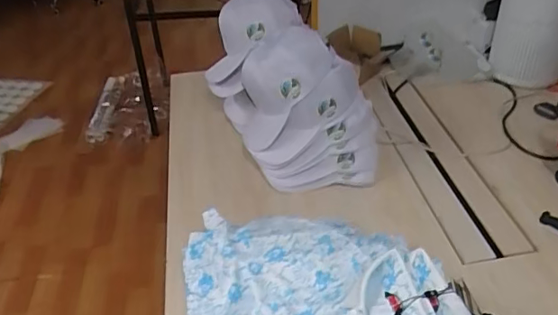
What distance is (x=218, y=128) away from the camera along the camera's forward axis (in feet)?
3.79

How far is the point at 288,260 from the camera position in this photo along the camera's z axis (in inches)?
31.15

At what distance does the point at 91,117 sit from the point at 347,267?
6.424ft

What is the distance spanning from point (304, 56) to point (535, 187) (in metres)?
0.58

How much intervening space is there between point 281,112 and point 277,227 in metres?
0.22

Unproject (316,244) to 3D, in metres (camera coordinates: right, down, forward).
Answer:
(0.060, 0.135, 0.812)

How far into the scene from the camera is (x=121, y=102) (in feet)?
8.68

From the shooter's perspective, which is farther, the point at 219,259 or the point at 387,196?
the point at 387,196

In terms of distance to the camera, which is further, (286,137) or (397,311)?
(286,137)

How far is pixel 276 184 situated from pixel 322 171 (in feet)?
0.32

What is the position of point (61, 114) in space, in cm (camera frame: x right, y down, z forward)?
(-108.7, -21.7, 264.6)

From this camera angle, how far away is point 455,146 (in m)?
1.17

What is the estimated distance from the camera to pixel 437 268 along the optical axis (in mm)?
694

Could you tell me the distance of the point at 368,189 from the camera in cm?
106.1

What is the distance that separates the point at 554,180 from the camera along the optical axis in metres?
1.07

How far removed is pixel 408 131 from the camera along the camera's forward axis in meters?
1.23

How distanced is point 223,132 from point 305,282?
18.32 inches

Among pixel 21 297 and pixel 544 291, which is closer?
pixel 544 291

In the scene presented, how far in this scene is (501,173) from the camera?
1117 millimetres

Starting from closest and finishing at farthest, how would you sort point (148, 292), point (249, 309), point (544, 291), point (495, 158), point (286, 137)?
point (249, 309) < point (544, 291) < point (286, 137) < point (495, 158) < point (148, 292)

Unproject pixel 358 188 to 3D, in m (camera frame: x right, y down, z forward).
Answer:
(0.163, 0.063, 1.062)

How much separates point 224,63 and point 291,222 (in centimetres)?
45.2

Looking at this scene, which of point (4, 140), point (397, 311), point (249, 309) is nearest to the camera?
point (397, 311)
